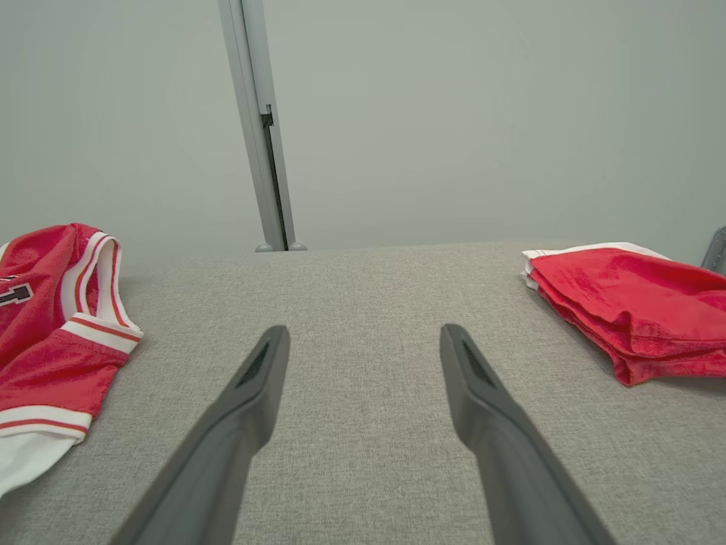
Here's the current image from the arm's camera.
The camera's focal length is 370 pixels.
Looking through the camera, the spot at (x=490, y=329) is about 297 millimetres away.
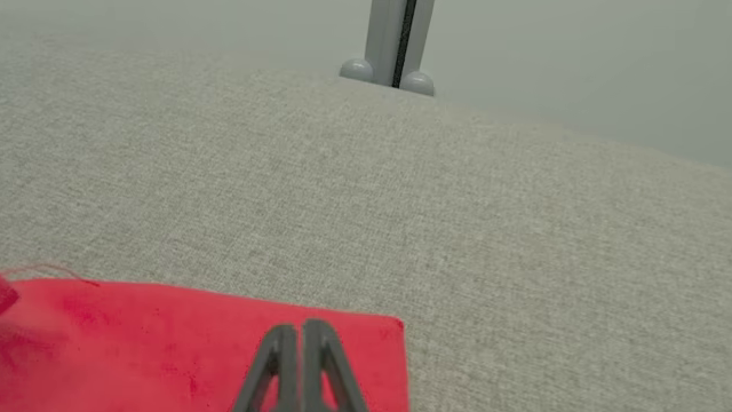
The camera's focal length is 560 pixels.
Looking through the camera, the spot at (x=495, y=288) is about 210 millimetres away.
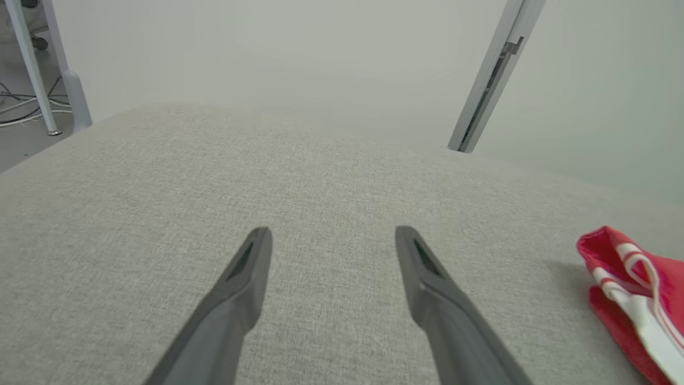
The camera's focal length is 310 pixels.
Looking through the camera, the spot at (x=458, y=99) is about 753 millimetres away.
